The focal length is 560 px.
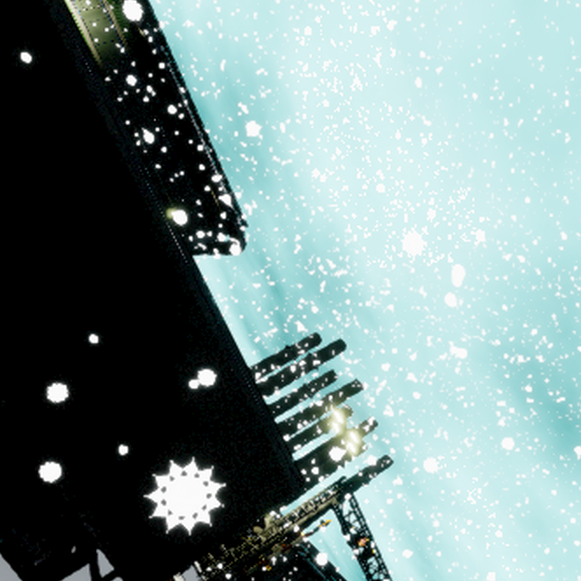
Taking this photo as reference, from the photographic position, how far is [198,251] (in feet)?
162

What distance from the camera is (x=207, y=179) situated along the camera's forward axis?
39.0 meters

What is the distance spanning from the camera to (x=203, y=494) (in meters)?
1.33

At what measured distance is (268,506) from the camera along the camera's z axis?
8.28m

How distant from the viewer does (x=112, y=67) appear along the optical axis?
1507 inches

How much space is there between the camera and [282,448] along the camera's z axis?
27.6 ft

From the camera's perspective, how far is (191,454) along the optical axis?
787cm

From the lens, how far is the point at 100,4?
3801 cm
